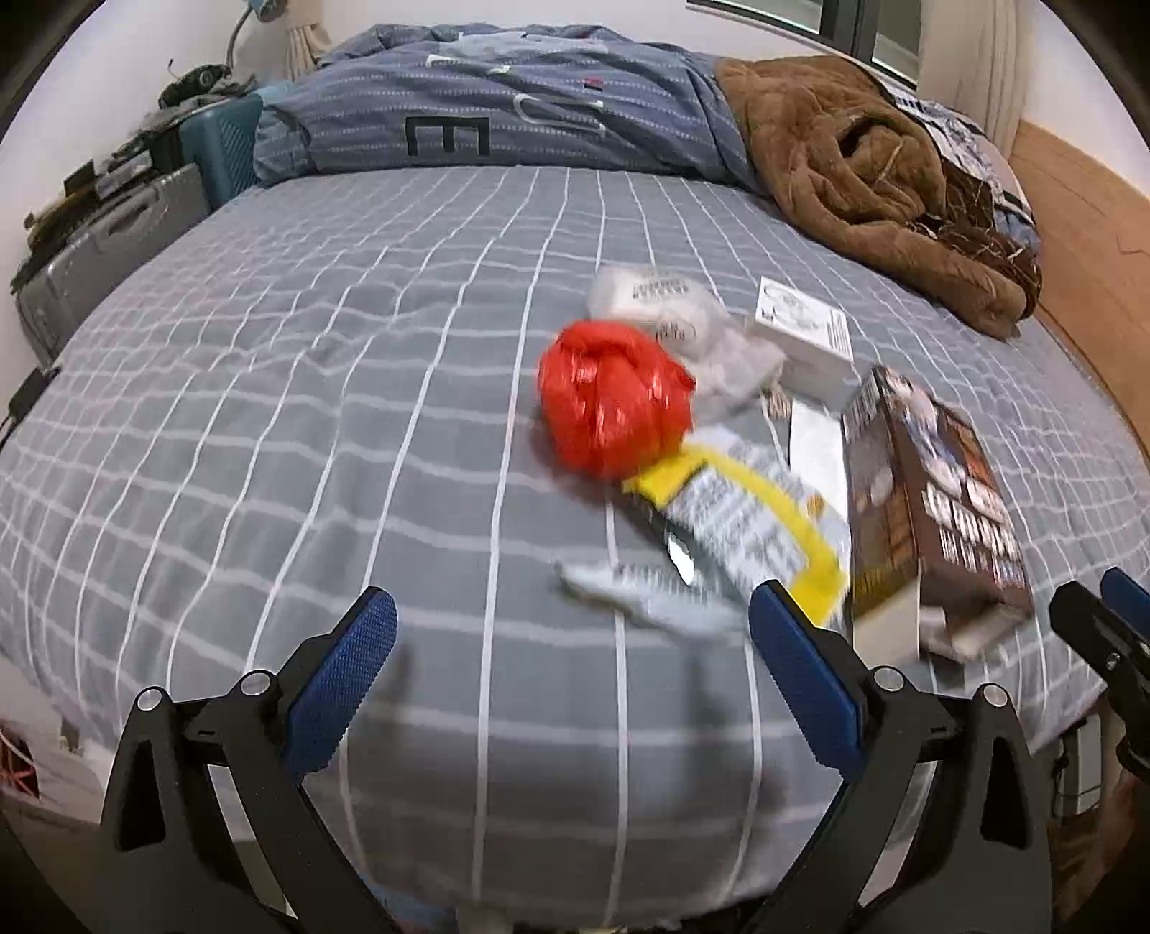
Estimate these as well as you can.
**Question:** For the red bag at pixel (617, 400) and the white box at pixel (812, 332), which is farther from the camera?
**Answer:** white box

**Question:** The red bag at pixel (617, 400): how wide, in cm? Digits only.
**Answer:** 6.5

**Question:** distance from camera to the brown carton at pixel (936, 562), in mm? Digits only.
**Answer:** 119

